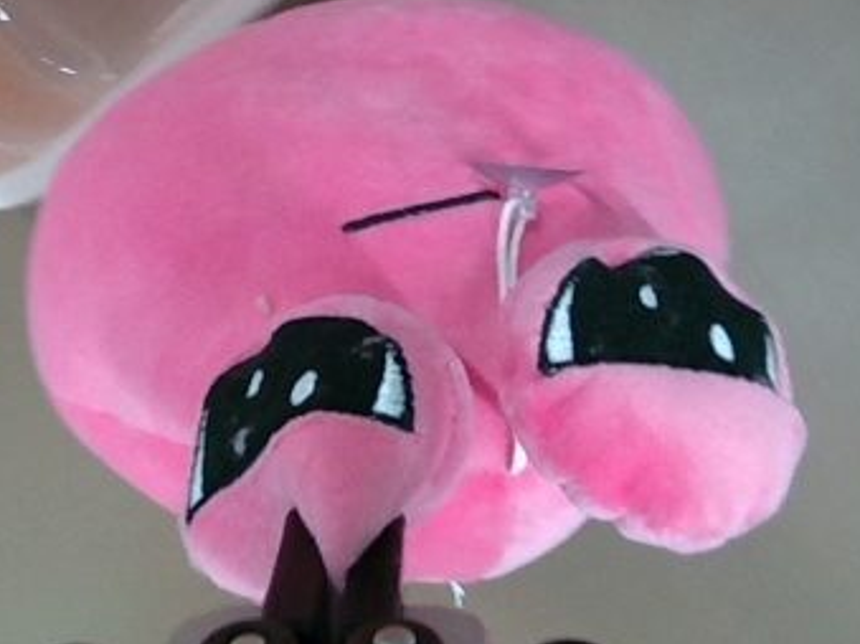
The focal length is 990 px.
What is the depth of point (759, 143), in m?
0.529
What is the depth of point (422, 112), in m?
0.222
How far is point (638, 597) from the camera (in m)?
0.588
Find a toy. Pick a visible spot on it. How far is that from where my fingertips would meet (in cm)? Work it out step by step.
Where the fingertips would meet: pixel (344, 564), depth ≈ 16.4 cm
Toy: pixel (379, 264), depth ≈ 20.3 cm
Ahead = object depth − fingertip depth = 20.3 − 16.4 = 3.9 cm
Right of the fingertips ≈ 0.5 cm
Down from the fingertips ≈ -4.8 cm
Distance = √(ahead² + right² + down²) = √(3.9² + 0.5² + (-4.8)²) = 6.2 cm
